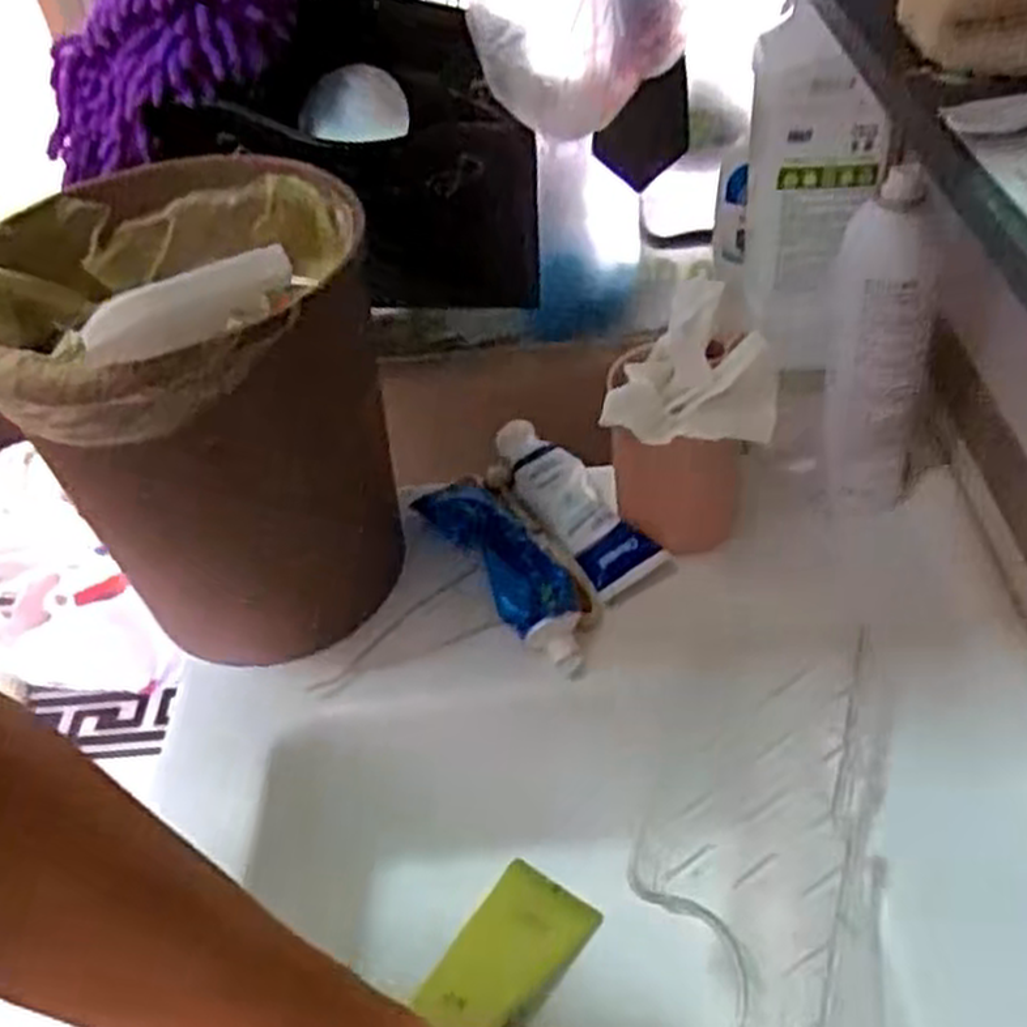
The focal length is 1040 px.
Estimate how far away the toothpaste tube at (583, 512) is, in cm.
70.6
